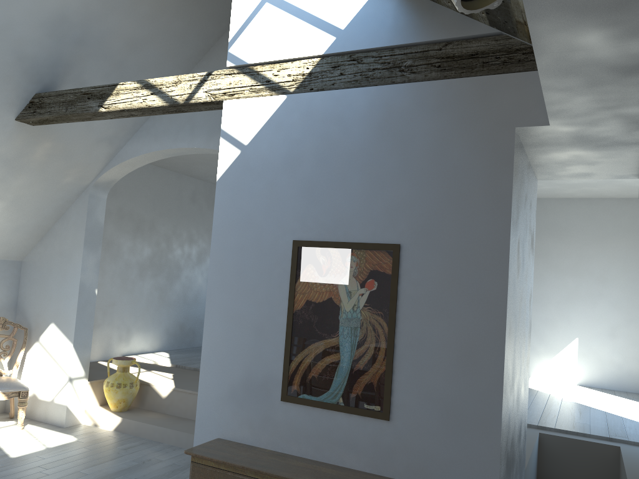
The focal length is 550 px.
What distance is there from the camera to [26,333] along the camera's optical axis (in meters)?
6.48

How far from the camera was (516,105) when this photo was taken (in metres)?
3.13

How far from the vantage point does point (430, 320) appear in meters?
3.22

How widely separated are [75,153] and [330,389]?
402 cm

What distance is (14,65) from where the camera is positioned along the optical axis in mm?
4660

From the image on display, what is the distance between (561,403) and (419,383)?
471 cm

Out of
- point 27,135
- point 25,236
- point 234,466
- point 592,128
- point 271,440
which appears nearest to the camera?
point 592,128

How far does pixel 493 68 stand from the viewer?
3.22m

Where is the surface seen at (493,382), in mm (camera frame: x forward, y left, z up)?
(3035, -953, -786)

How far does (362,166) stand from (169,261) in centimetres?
627

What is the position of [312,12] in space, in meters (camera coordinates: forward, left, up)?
(3.78, 0.05, 1.55)

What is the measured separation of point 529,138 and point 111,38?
3.76 m

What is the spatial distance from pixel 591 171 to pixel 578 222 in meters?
5.22

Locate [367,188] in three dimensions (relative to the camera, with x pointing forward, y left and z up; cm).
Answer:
(347, -30, 32)

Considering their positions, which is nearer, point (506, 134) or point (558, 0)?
point (558, 0)

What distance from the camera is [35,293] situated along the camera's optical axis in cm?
657

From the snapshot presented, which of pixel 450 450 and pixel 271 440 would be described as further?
pixel 271 440

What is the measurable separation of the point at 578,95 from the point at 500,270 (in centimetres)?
100

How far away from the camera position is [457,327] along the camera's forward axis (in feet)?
10.3

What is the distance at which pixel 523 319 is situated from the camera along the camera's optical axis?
383cm

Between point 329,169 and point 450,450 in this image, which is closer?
point 450,450

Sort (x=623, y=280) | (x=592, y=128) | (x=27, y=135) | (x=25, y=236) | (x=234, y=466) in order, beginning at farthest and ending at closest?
(x=623, y=280) > (x=25, y=236) > (x=27, y=135) > (x=234, y=466) > (x=592, y=128)

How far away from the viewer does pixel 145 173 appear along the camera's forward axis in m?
8.53
